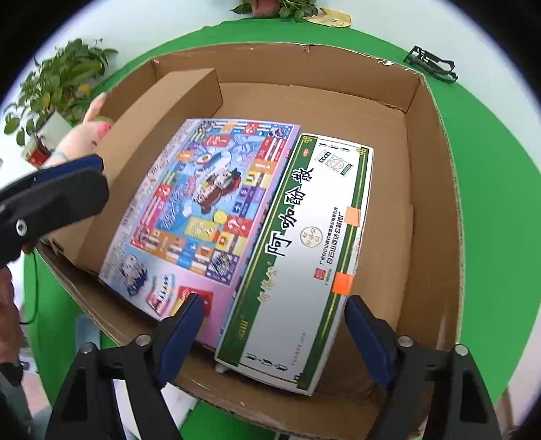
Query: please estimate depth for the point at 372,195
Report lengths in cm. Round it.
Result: Somewhere near 17cm.
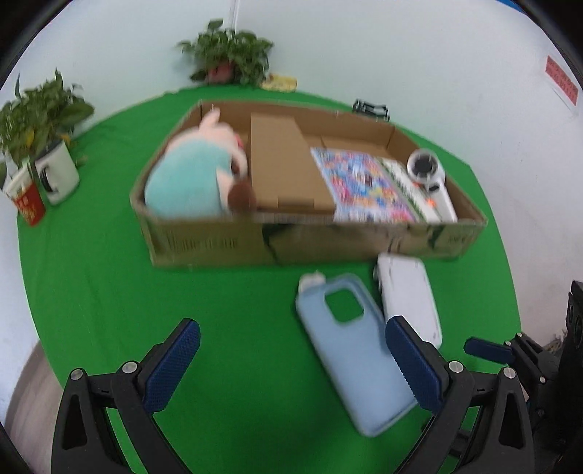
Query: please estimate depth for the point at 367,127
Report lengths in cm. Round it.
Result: Somewhere near 44cm.
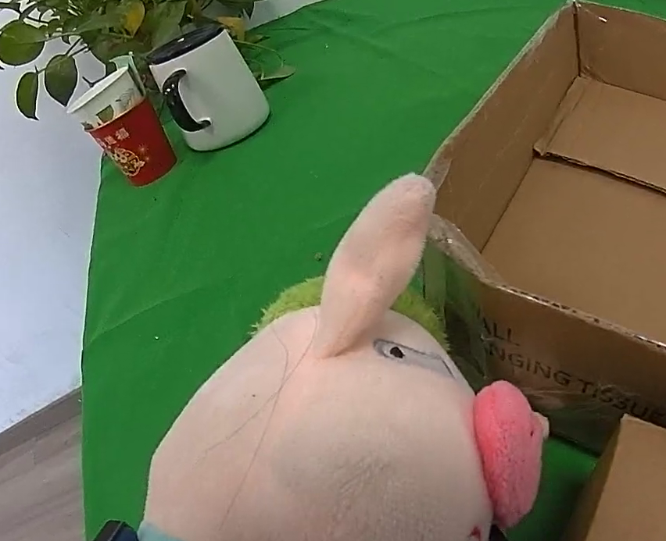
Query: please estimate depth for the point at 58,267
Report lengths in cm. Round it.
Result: Somewhere near 95cm.
